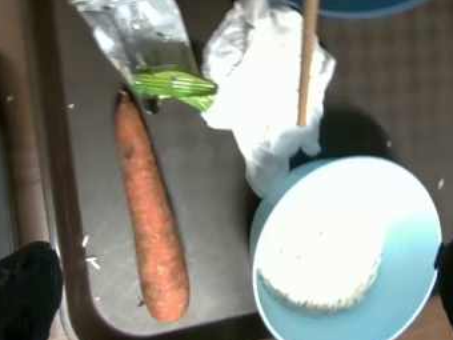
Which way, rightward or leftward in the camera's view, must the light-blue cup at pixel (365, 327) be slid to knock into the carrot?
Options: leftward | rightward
leftward
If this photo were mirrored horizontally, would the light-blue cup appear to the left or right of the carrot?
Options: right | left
left
